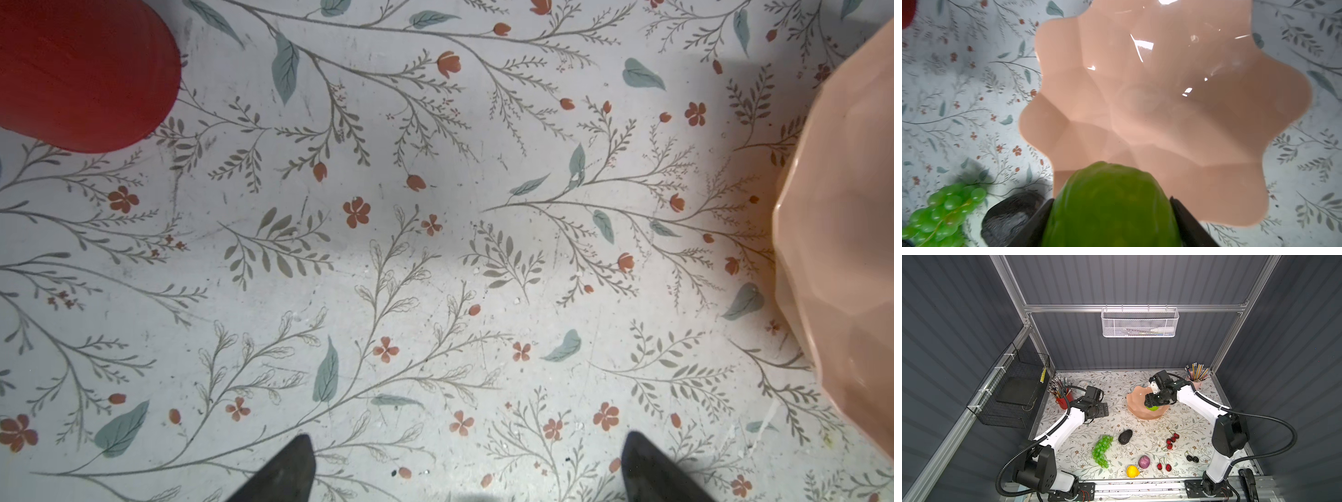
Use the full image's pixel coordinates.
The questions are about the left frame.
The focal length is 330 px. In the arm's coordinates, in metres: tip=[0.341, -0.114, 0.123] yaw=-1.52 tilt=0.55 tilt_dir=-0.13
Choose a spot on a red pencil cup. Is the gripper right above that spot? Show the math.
Red pencil cup: at (78, 58)
Spot straight below the gripper: (442, 365)
Offset right in the picture ≈ -0.161 m
Offset up in the picture ≈ 0.137 m
Picture right, in the arm's axes = (cos(yaw), sin(yaw)) = (cos(-1.52), sin(-1.52)) = (0.051, -0.999)
Picture up, in the arm's axes = (-sin(yaw), cos(yaw)) = (0.999, 0.051)
Move = offset right × picture right + offset up × picture up = -0.161 × (0.051, -0.999) + 0.137 × (0.999, 0.051) = (0.129, 0.168) m
Goal = tip + move = (0.341, -0.114) + (0.129, 0.168) = (0.470, 0.054) m
Length of the move = √(0.129² + 0.168²) = 0.212 m
Lined up (within 0.02 m)? 0.212 ≥ 0.02, so no
